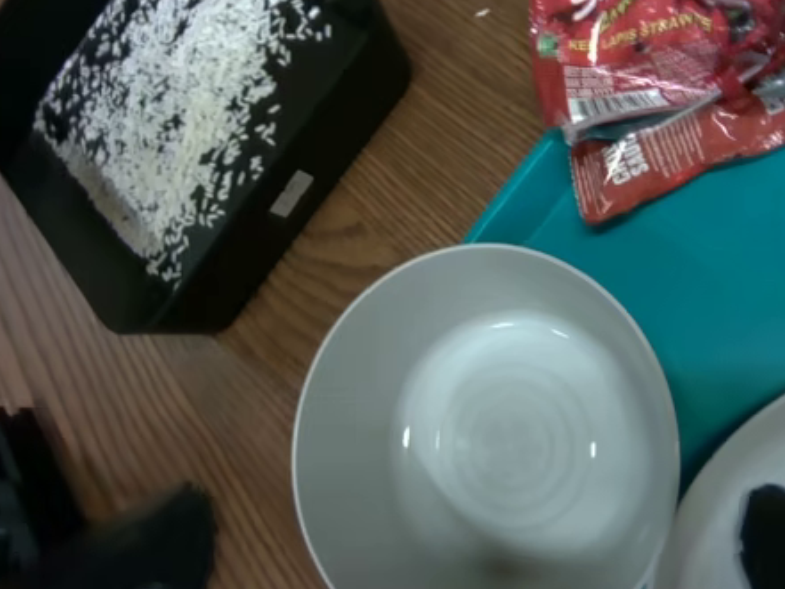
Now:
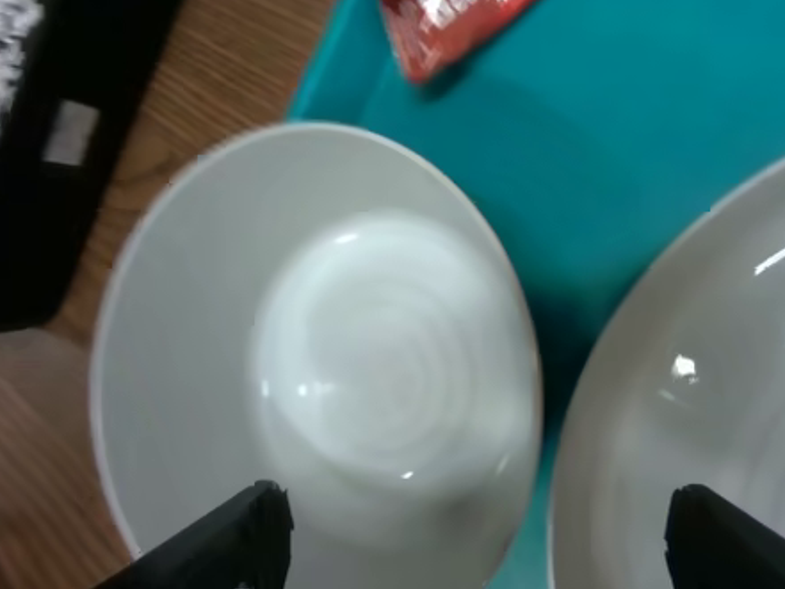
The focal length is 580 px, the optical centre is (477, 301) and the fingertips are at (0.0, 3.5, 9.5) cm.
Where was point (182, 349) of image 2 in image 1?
[359, 388]
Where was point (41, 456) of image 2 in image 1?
[187, 444]
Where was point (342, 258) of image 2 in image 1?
[495, 341]
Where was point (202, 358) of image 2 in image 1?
[369, 398]
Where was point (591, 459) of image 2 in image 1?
[681, 557]
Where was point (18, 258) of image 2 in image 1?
[224, 281]
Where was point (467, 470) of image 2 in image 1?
[562, 542]
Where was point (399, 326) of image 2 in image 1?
[534, 405]
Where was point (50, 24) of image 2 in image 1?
[312, 114]
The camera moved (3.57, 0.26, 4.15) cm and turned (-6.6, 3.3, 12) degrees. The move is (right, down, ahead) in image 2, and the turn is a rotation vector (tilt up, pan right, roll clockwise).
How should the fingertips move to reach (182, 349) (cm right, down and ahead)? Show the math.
In image 1: (359, 388)
Lens distortion: small
With the camera's turn undone = (359, 388) rotated by (6.6, -3.3, -12) degrees = (340, 348)
Shift in x = 340 - 182 = 158 px
Pixels from centre = 340 - 477 = -137 px
Depth = (focal length × move right - pixels from centre × move ahead) / shift = (580 × 3.57 - (-137) × 4.15) / 158 = (2070.6 - (-568.55)) / 158 = 2639.15 / 158 = 16.7 cm
Right of the camera = (x - centre x) × depth / focal length = (182 - 477) × 16.7 / 580 = -8.5 cm
Down from the camera = (y - centre y) × depth / focal length = (349 - 301) × 16.7 / 580 = 1.4 cm
Offset = (right, down, depth) - fingertips = (-8.5, 1.4, 16.7) - (0.0, 3.5, 9.5) = (-8.5, -2.1, 7.2) cm
Between the fingers? no
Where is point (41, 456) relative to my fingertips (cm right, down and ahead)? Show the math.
In image 1: (187, 444)
Lens distortion: small
With the camera's turn undone = (187, 444) rotated by (6.6, -3.3, -12) degrees = (183, 439)
Shift in x = 183 - 41 = 142 px
Pixels from centre = 183 - 477 = -294 px
Depth = (focal length × move right - pixels from centre × move ahead) / shift = (580 × 3.57 - (-294) × 4.15) / 142 = (2070.6 - (-1220.1)) / 142 = 3290.7 / 142 = 23.2 cm
Right of the camera ≈ -17.7 cm
Down from the camera ≈ 6.3 cm
Offset = (right, down, depth) - fingertips = (-17.7, 6.3, 23.2) - (0.0, 3.5, 9.5) = (-17.7, 2.8, 13.7) cm
Between the fingers? no
